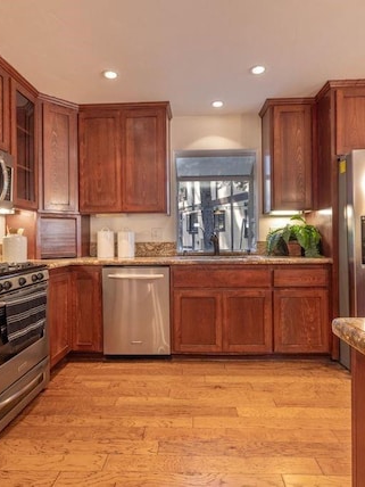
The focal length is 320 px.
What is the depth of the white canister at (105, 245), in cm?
327.3
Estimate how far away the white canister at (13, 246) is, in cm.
257.2
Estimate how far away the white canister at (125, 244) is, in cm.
330.5
